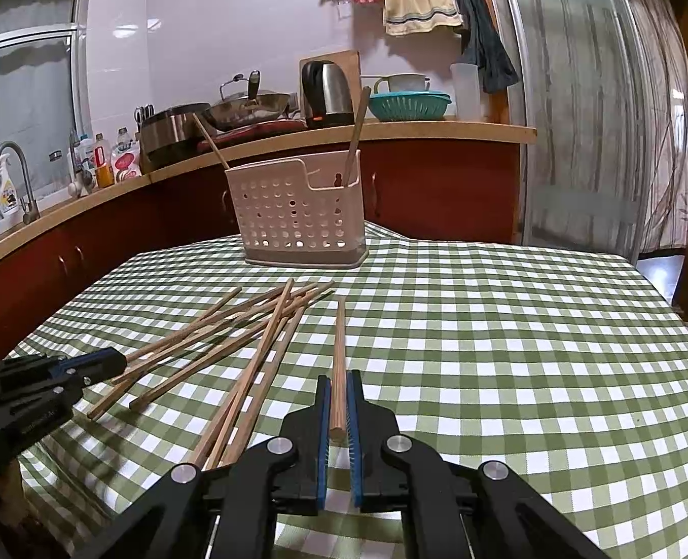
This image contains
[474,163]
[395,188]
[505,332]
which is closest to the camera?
[505,332]

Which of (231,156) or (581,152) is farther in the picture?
(581,152)

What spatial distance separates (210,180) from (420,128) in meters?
0.601

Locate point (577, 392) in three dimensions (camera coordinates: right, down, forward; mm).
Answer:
(175, 79, 172)

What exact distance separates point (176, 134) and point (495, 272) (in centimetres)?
112.3

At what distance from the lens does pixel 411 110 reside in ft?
2.774

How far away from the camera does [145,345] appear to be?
0.287 meters

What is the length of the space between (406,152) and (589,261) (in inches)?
17.48

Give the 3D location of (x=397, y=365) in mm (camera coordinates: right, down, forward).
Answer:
(41, 66, 231)

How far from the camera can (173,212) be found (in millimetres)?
924

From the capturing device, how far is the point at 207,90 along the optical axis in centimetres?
123.4

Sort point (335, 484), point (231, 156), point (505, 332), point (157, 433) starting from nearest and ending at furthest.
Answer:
point (335, 484) < point (157, 433) < point (505, 332) < point (231, 156)

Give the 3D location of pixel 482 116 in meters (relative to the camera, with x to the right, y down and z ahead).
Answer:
(0.439, -0.528, 0.825)

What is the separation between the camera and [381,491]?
62 millimetres

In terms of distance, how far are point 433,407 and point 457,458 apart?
0.140 ft

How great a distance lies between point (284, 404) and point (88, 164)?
4.690ft

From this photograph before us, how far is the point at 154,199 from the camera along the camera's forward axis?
91.5 centimetres

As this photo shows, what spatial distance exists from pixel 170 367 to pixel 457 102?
102.7 centimetres

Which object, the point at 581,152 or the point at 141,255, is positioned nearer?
the point at 141,255

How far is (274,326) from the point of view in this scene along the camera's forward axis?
0.910 feet

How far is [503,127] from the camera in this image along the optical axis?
537mm

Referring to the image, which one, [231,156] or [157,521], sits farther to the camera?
[231,156]

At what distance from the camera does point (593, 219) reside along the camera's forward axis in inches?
46.62
